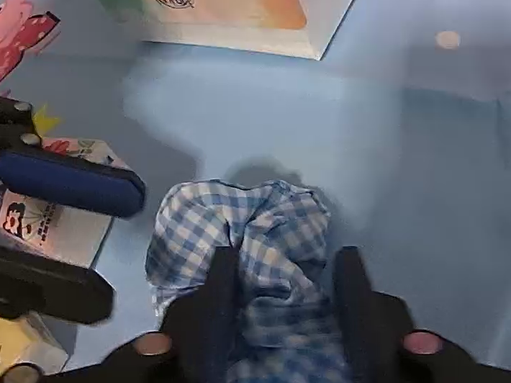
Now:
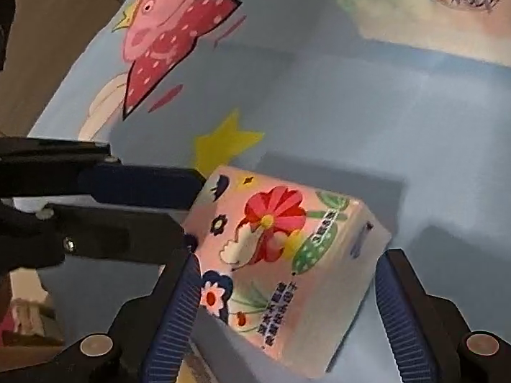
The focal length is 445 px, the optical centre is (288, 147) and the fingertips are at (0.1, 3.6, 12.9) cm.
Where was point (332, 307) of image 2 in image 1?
[84, 227]
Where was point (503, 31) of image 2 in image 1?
[206, 20]
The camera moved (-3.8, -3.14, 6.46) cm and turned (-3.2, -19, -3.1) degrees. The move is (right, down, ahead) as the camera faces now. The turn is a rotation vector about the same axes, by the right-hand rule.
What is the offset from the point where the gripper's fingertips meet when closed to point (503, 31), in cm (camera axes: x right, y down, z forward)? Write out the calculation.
Same point in image 1: (206, 20)
Lens distortion: too large to triangulate
Estimated depth ≈ 12.5 cm
Right of the camera ≈ 6.8 cm
Down from the camera ≈ -3.7 cm
Offset = (right, down, depth) − fingertips = (6.8, -3.7, 12.5) − (0.1, 3.6, 12.9) = (6.7, -7.3, -0.4) cm
If I closed now, would that point be between the fingertips? no
